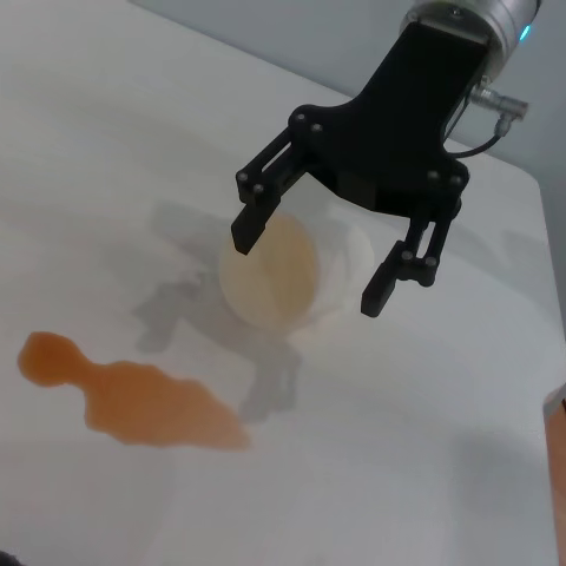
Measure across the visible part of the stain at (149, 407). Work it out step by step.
True size ≈ 11.8 cm
Edges: (19, 366), (249, 440)
Size in the image = √((249 - 19)² + (440 - 366)²) = 242 px
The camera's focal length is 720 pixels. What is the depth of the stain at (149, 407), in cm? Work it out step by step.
Depth = focal length × true size / size in the image = 720 × 11.8 / 242 = 35.1 cm
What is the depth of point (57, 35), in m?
0.70
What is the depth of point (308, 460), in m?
0.36
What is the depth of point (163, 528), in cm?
30.3
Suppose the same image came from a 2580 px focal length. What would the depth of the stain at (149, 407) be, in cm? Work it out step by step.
Depth = focal length × true size / size in the image = 2580 × 11.8 / 242 = 125.8 cm
